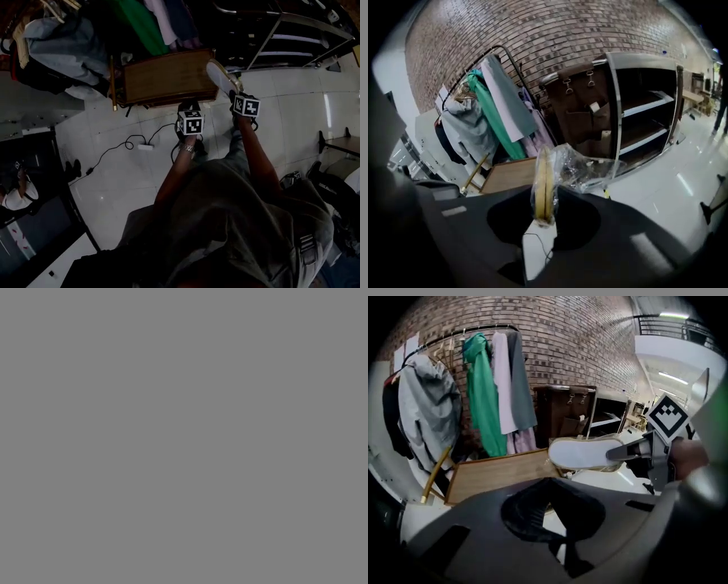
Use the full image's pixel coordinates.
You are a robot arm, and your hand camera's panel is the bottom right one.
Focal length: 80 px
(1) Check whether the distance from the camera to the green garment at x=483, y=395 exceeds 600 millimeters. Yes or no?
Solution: No
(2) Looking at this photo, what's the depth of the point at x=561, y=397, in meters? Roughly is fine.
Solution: Roughly 0.46 meters from the viewpoint.
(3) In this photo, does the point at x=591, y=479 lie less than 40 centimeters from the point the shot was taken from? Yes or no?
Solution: No
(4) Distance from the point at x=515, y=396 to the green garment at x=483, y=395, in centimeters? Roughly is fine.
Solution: The distance is about 15 centimeters.
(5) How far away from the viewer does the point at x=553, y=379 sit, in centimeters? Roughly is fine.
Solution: I'd estimate 82 centimeters.
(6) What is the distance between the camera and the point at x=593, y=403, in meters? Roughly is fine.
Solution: I'd say 0.55 meters.
